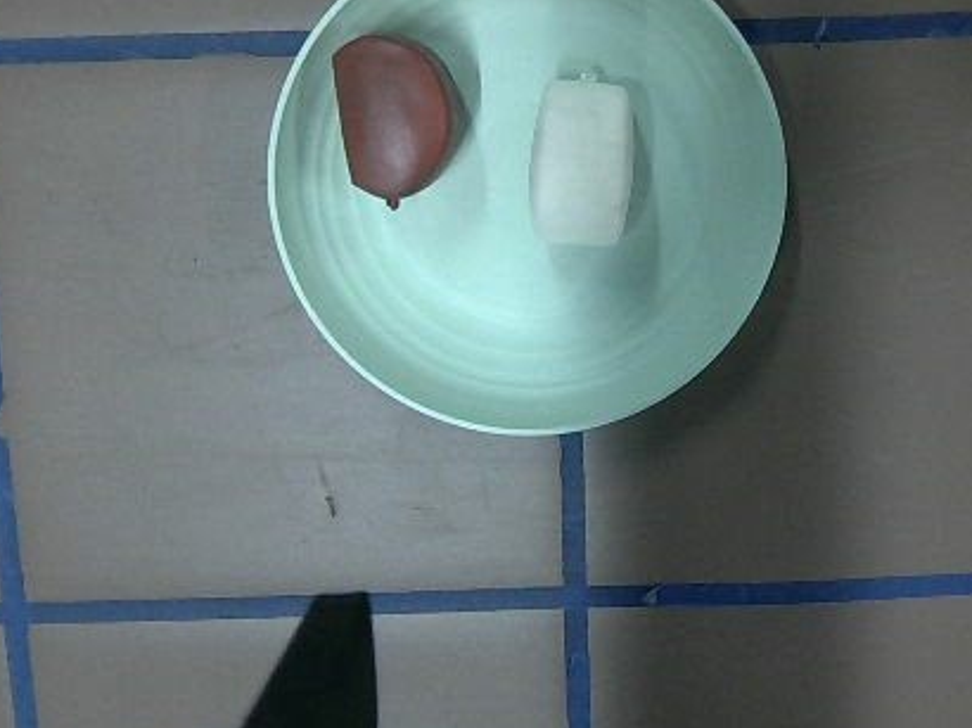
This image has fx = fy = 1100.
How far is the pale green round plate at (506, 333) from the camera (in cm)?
42.4
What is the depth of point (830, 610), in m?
0.479
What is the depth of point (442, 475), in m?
0.469
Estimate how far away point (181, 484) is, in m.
0.468
